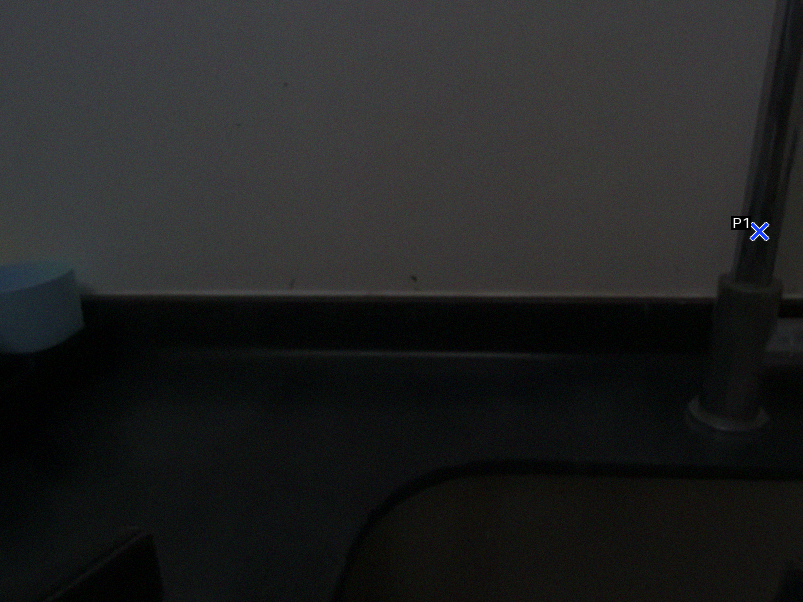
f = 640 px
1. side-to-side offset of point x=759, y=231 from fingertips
Right: 6.4 inches.
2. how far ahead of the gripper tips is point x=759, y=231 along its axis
11.1 inches.
